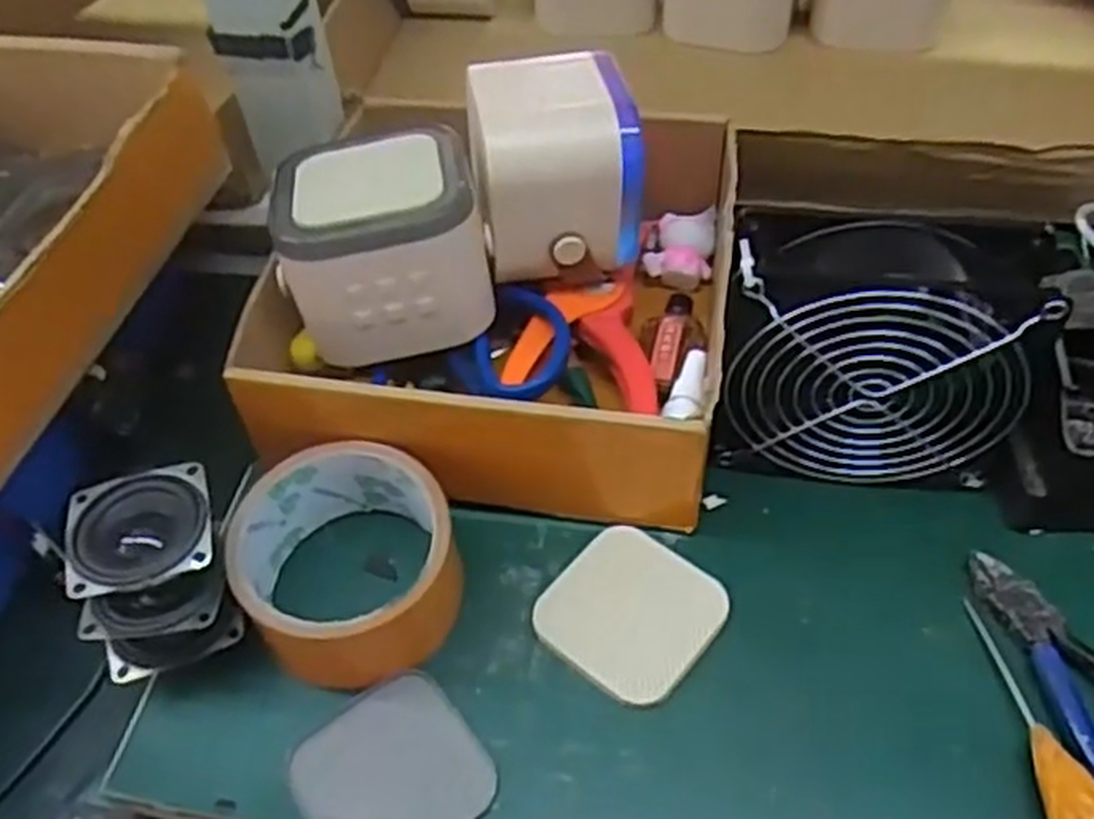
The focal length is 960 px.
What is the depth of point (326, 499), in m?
0.370
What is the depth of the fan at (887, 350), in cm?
40.4
